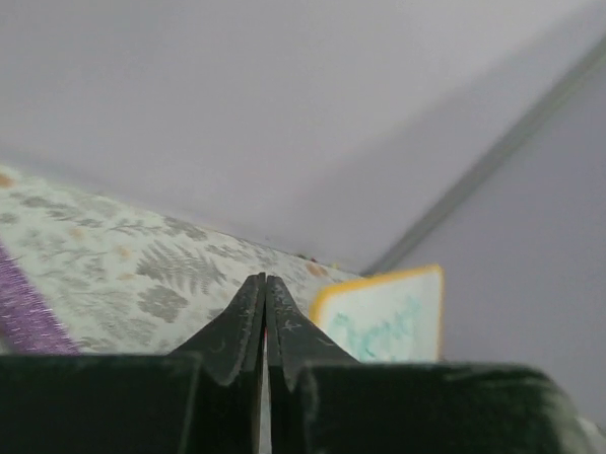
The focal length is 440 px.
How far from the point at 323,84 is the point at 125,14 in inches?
11.63

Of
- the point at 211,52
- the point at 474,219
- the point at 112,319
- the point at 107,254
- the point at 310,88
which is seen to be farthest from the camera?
the point at 474,219

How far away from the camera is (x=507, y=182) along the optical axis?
0.964 m

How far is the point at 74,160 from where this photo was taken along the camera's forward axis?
551 mm

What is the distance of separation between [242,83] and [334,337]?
416mm

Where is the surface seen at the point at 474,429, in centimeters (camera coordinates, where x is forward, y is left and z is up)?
(3.1, -1.2, -1.4)

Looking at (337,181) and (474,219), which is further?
(474,219)

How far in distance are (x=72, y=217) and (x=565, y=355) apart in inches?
33.76

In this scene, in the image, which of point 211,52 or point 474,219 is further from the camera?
point 474,219

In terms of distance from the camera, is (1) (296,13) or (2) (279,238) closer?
(1) (296,13)

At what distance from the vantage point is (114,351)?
0.408 metres

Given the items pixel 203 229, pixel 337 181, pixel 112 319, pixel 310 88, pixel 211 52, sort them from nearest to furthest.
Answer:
pixel 112 319 → pixel 211 52 → pixel 310 88 → pixel 203 229 → pixel 337 181

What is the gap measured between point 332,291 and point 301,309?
45.1cm

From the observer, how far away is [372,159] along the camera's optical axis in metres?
0.824

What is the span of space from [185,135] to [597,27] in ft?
2.580

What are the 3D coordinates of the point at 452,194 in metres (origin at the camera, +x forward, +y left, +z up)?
(1.017, -0.336, 0.075)

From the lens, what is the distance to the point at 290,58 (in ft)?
1.966

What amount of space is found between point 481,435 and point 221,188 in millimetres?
691

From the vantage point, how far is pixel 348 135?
751 millimetres

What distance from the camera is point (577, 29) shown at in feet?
2.709

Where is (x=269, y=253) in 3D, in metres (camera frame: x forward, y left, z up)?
(0.809, 0.064, -0.050)

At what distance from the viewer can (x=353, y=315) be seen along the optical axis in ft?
1.051

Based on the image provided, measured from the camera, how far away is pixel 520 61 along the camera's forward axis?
32.29 inches
